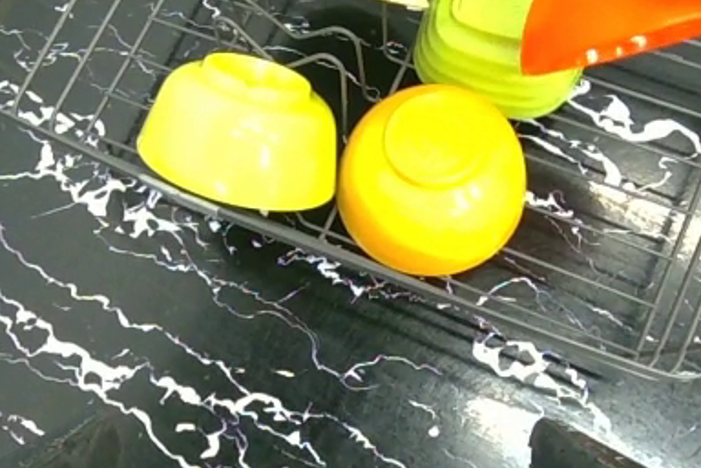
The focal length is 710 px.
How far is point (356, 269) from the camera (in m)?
0.434
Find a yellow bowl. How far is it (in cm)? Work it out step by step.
Pixel: (241, 132)
Opposite edges: (150, 110), (335, 151)
Size in the image = sqrt((335 - 150)^2 + (151 - 110)^2) = 189 px
Actual size ≈ 9.9 cm
Distance = focal length * actual size / size in the image = 710 * 9.9 / 189 = 37.2 cm
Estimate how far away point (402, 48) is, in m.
0.471
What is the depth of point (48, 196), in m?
0.475
